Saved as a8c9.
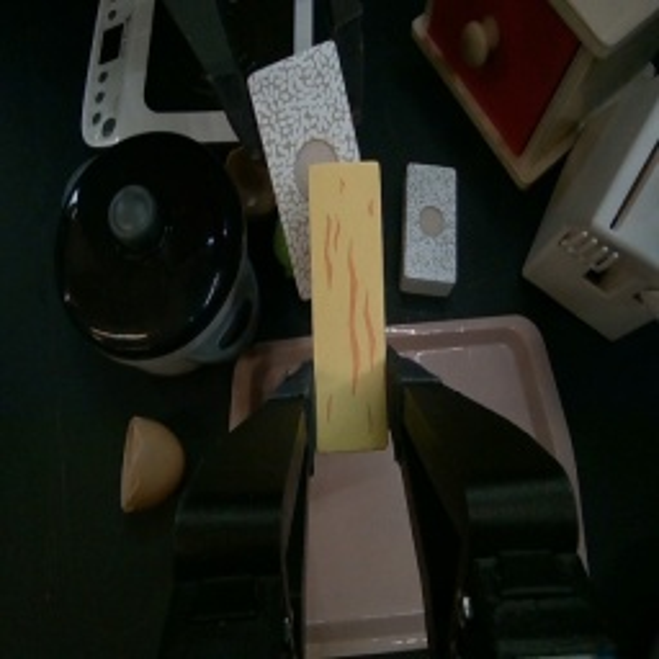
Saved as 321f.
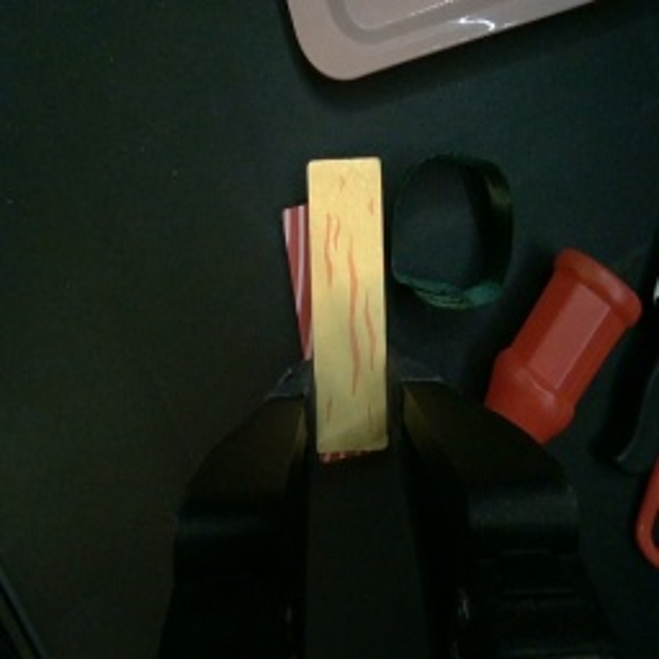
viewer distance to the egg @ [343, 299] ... 129mm.
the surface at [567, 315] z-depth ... 137mm.
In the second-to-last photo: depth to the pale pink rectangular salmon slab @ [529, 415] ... 276mm.
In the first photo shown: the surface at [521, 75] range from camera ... 285mm.
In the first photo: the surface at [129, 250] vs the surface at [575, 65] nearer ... The surface at [129, 250].
